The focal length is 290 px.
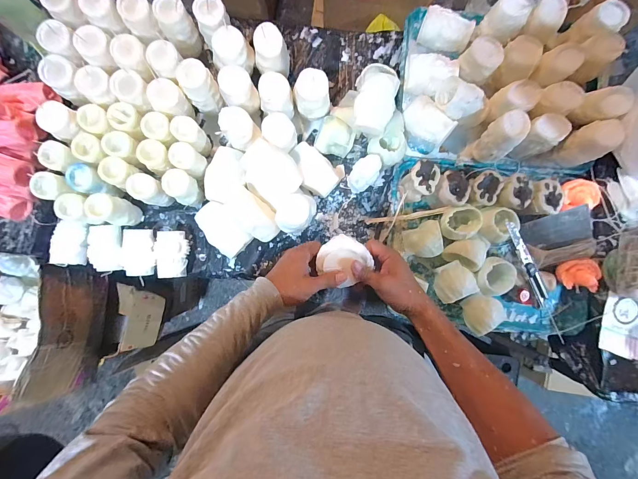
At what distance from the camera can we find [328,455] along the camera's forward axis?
7.84 inches

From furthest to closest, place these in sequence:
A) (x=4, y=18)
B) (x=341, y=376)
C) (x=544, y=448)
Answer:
(x=4, y=18), (x=544, y=448), (x=341, y=376)

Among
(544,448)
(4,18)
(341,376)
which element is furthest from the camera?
(4,18)

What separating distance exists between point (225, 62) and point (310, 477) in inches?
25.89

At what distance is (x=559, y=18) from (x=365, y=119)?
0.426 meters

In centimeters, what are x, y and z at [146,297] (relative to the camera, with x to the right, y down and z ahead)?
(-52.5, 17.6, 88.1)

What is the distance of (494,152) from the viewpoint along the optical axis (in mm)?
597

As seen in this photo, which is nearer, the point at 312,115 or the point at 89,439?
the point at 89,439

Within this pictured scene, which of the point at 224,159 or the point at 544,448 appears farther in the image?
the point at 224,159

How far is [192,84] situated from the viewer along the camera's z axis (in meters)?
0.567

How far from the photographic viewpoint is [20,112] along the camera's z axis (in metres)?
0.609

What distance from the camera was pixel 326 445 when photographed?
0.676 feet

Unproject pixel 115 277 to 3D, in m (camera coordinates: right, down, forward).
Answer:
(-0.602, 0.114, 0.859)

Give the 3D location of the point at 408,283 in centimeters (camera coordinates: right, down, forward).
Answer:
(13.4, 6.7, 43.5)

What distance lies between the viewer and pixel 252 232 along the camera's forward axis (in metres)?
0.603

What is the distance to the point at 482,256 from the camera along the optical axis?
1.923ft

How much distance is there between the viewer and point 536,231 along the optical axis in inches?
24.21

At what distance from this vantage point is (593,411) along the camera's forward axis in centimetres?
130.7

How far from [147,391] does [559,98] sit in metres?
0.842

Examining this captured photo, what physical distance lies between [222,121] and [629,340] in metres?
0.932

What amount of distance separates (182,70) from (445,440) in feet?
2.229

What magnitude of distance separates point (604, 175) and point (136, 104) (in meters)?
0.967
